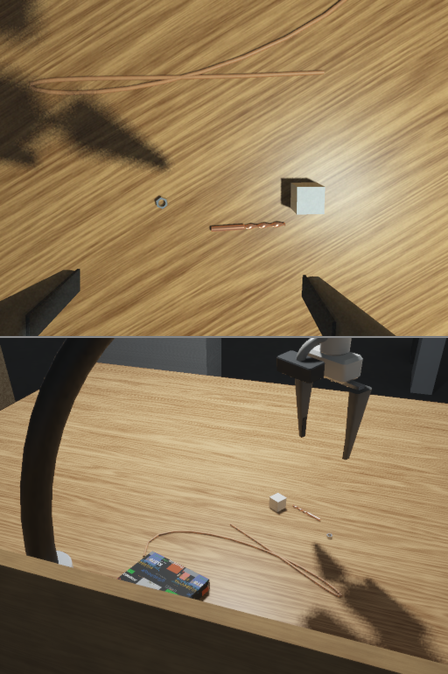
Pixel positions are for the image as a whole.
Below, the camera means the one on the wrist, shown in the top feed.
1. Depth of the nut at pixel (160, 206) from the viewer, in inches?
12.3 inches
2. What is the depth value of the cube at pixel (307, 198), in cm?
29.5 centimeters
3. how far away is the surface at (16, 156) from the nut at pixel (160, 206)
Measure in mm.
138 millimeters
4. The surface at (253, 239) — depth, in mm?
323 millimeters
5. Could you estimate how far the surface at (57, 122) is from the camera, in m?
0.306 meters
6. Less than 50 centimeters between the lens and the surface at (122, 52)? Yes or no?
yes
